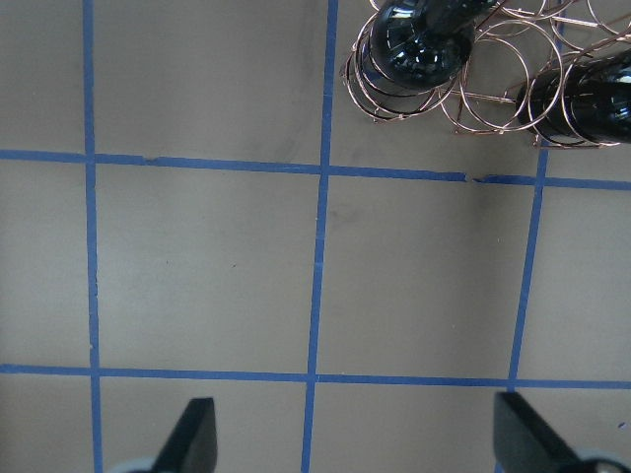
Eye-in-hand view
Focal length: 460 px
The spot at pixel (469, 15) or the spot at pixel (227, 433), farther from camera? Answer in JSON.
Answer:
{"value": "spot at pixel (227, 433)"}
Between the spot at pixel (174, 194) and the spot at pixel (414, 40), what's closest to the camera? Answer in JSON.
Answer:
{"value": "spot at pixel (414, 40)"}
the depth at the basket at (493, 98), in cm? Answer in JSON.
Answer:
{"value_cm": 47.5}
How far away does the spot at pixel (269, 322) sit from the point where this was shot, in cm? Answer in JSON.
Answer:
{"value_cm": 51.3}
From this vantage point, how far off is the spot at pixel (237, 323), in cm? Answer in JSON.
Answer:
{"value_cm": 51.1}
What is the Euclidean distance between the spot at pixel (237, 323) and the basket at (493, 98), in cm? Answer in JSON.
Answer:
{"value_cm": 36.8}
